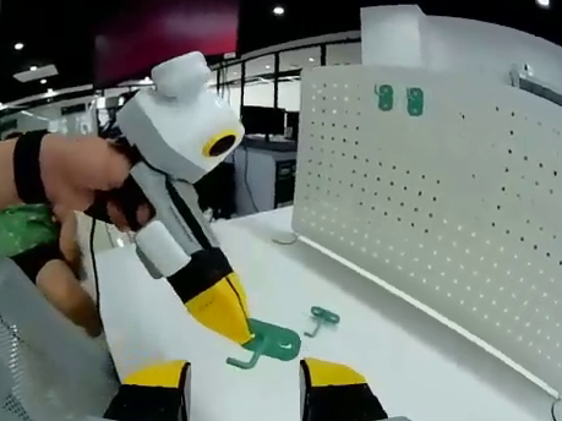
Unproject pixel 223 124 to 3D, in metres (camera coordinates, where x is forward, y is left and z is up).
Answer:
(0.154, 0.035, 0.055)

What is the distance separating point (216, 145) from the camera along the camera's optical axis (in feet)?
0.546

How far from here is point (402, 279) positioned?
0.399 m

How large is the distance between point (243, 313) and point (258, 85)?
527.3cm

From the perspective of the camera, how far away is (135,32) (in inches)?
22.31

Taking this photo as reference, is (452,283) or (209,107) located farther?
(452,283)

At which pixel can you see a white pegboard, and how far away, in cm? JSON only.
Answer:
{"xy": [462, 184], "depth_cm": 30.2}

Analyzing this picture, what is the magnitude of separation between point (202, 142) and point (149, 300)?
11.52 inches

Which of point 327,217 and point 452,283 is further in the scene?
point 327,217

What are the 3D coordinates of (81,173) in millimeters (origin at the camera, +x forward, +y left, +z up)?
(142, 138, 31)

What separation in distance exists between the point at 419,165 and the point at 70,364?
50.3 centimetres

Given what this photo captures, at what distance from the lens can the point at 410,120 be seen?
0.344m

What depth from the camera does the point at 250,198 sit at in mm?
2559

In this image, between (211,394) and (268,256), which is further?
(268,256)

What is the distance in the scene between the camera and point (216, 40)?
53.7 cm

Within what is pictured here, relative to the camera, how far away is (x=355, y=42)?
312.5cm

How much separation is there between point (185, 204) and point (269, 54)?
5.135 m

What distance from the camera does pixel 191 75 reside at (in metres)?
0.136
